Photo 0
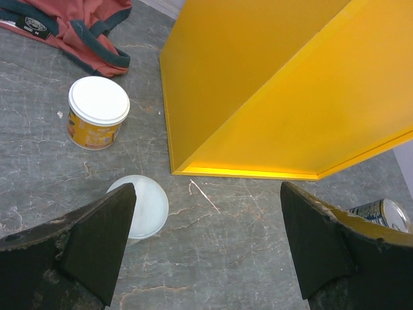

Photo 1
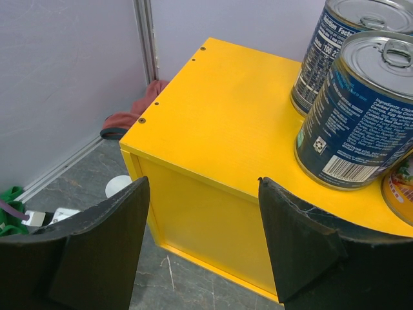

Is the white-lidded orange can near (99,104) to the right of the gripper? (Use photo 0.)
Nope.

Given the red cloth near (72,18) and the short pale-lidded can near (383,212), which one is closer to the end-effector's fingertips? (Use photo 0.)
red cloth

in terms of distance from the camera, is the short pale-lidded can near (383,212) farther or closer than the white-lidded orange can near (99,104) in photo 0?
farther

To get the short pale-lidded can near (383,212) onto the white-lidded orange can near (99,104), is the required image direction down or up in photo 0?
up

